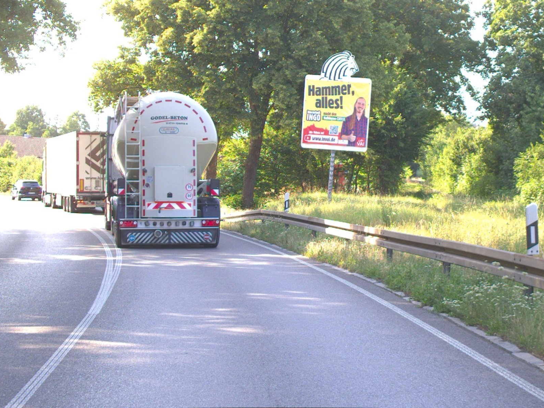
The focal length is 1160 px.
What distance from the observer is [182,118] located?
91.6ft

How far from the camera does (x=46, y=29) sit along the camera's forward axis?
122 ft

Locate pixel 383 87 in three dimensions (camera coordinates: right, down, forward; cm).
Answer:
(430, -445, 4493)

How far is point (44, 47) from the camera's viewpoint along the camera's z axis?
37.6 m

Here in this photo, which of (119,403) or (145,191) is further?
(145,191)

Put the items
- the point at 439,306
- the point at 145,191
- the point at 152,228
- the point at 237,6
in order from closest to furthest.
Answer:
the point at 439,306
the point at 152,228
the point at 145,191
the point at 237,6

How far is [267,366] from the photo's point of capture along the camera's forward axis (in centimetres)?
985

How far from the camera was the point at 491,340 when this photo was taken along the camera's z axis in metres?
11.5

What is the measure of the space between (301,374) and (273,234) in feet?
75.6

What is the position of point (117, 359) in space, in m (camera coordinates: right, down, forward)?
(-1.36, 1.36, 10.30)

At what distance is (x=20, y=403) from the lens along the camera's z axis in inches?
322

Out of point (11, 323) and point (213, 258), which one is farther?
point (213, 258)

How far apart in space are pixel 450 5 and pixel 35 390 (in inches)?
2658

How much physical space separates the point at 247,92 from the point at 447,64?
99.5 feet

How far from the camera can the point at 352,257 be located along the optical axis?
882 inches

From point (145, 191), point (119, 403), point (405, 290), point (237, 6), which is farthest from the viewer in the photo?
point (237, 6)

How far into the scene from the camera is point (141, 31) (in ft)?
161

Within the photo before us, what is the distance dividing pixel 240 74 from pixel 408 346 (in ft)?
118

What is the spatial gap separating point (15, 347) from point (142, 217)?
55.1 ft

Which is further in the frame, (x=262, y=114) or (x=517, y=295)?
(x=262, y=114)

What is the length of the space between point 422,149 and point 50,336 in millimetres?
54239

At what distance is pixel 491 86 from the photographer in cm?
7166

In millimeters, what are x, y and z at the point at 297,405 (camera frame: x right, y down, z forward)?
(178, 1400, 8135)
